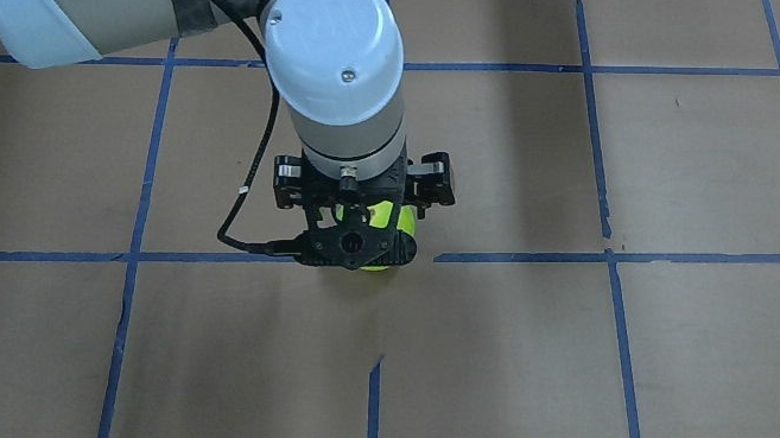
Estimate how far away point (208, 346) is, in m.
0.802
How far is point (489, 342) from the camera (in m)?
0.812
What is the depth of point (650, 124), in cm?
94.6
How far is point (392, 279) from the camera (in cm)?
83.6
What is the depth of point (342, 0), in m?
0.468
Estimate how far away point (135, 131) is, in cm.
91.2
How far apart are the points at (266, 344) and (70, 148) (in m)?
0.318
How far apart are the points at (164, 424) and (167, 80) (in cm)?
38.2
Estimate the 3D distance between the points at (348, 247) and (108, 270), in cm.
37.7
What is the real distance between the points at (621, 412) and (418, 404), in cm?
19.4
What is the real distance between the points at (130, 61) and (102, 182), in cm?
15.3
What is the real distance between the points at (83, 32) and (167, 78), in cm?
46.5
